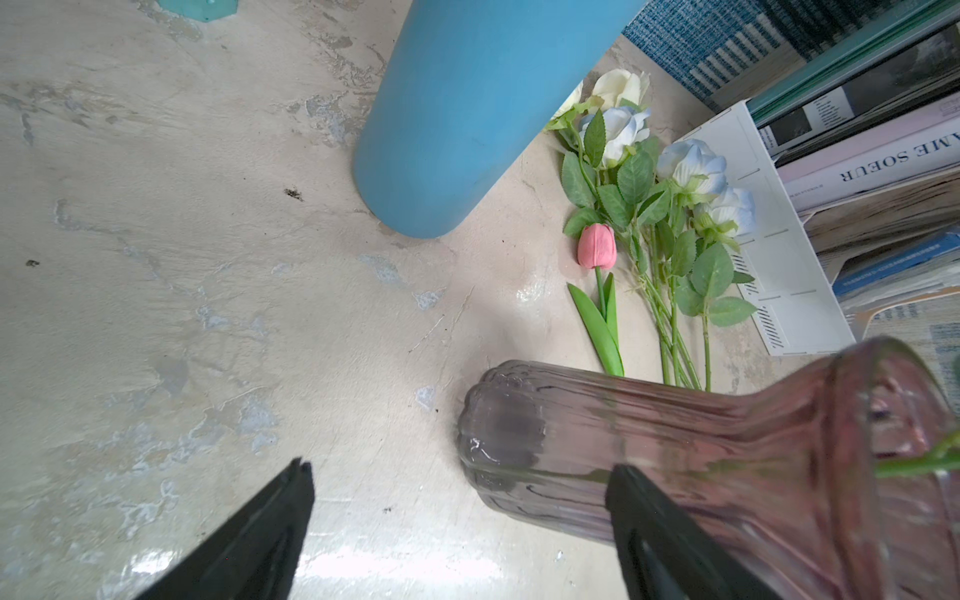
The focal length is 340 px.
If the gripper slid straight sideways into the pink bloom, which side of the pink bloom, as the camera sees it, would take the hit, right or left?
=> left
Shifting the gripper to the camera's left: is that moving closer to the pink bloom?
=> no
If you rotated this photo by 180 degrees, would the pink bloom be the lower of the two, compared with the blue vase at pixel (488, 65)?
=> no
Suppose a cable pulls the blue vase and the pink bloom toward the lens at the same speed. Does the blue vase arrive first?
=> yes
